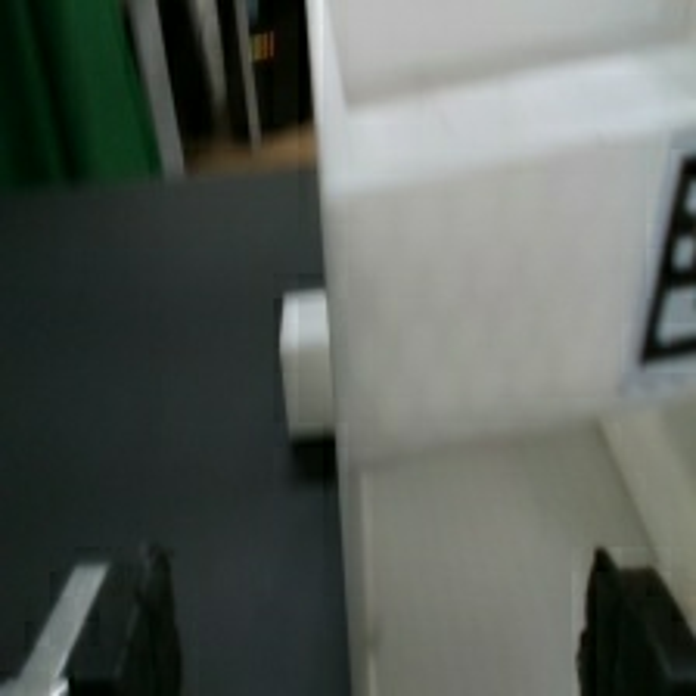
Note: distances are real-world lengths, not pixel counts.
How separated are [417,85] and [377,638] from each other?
10.5cm

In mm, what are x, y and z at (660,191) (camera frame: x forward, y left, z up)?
(69, -43, 12)

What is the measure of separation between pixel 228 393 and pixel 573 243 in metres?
0.20

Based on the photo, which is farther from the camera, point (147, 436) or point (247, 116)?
point (247, 116)

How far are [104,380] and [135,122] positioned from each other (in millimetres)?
320

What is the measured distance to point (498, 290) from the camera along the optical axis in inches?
2.81

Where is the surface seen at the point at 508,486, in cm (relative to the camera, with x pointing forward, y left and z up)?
(19.7, -6.2, -3.2)

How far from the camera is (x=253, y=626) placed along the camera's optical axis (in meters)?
0.18

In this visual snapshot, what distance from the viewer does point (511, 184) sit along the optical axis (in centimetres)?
6.6

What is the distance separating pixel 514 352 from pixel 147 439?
0.20m

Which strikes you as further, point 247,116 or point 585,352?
point 247,116

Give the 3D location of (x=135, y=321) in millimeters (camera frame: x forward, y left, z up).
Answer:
(279, 124, 7)

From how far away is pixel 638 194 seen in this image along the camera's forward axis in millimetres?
68

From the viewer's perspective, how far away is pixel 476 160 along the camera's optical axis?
0.07 meters

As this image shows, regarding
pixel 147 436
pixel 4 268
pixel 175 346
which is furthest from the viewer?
pixel 4 268

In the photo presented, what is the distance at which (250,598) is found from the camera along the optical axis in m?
0.18

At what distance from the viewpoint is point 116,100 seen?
49.8cm

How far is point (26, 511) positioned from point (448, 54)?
0.670 feet

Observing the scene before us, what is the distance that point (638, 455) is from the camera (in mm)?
185

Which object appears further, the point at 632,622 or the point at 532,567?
the point at 532,567

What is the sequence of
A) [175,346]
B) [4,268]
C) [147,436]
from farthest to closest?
[4,268]
[175,346]
[147,436]

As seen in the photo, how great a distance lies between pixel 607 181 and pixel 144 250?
305 millimetres

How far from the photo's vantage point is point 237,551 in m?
0.19
